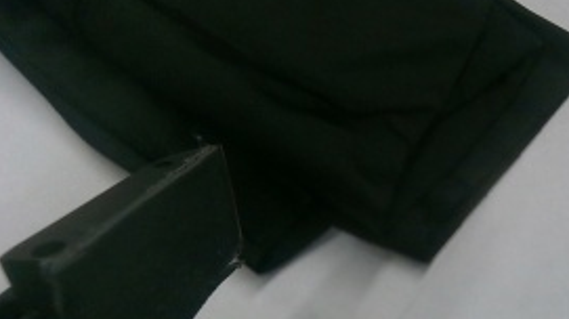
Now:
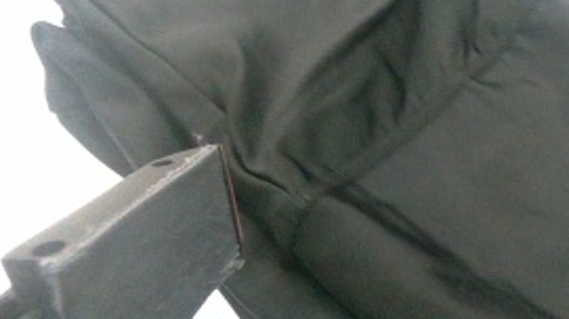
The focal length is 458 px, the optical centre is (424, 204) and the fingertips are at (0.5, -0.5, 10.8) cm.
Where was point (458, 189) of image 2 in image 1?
[251, 14]
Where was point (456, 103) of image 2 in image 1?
out of view
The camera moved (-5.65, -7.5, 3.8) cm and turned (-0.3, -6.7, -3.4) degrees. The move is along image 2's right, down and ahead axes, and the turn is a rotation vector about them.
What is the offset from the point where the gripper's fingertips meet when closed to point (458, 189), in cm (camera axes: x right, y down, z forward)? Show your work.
Match in image 1: (251, 14)
Lens distortion: small
With the camera's turn undone = (251, 14) rotated by (0.3, 6.7, 3.4) degrees = (321, 10)
Shift in y = 10 − 189 = -179 px
Pixels from centre = 10 − 204 = -194 px
Depth = (focal length × move down − pixels from centre × move ahead) / shift = (458 × (-7.5) − (-194) × 3.8) / (-179) = (-3435 − (-737.2)) / (-179) = -2697.8 / (-179) = 15.1 cm
Right of the camera = (x − centre x) × depth / focal length = (458 − 424) × 15.1 / 458 = 1.1 cm
Down from the camera = (y − centre y) × depth / focal length = (189 − 204) × 15.1 / 458 = -0.5 cm
Offset = (right, down, depth) − fingertips = (1.1, -0.5, 15.1) − (0.5, -0.5, 10.8) = (0.6, 0.0, 4.3) cm
If I closed now, would that point be between the fingertips? no
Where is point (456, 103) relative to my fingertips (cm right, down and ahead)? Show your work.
Match in image 1: out of view, so can't triangulate
Depth by eye ≈ 16.3 cm
Right of the camera = (x − centre x) × depth / focal length = (456 − 424) × 16.3 / 458 = 1.1 cm
Down from the camera = (y − centre y) × depth / focal length = (103 − 204) × 16.3 / 458 = -3.6 cm
Offset = (right, down, depth) − fingertips = (1.1, -3.6, 16.3) − (0.5, -0.5, 10.8) = (0.6, -3.1, 5.5) cm
If I closed now, would that point be between the fingertips? no
